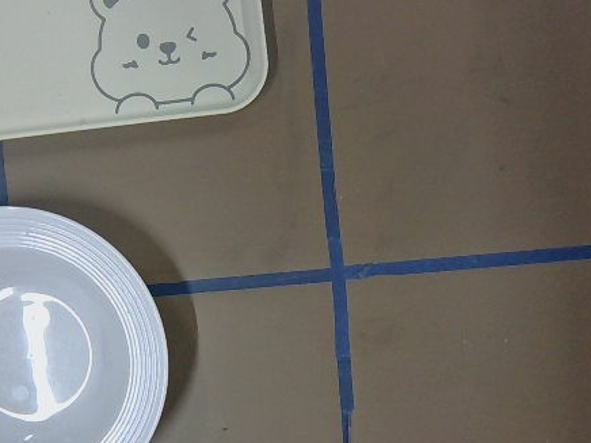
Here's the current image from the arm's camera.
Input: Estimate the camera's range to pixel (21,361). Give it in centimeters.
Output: The estimated depth of pixel (21,361) from the camera is 46.5 cm.
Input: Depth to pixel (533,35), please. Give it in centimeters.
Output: Pixel (533,35) has a depth from the camera of 46.6 cm.
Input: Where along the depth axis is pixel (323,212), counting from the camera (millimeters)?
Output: Along the camera's viewing axis, pixel (323,212) is 468 mm out.
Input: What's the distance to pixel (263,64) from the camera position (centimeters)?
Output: From where the picture was taken, pixel (263,64) is about 46.4 cm away.
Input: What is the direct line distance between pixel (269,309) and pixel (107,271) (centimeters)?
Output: A straight line from pixel (269,309) to pixel (107,271) would be 12.1 cm long.
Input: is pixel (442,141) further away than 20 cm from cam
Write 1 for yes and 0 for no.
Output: 1
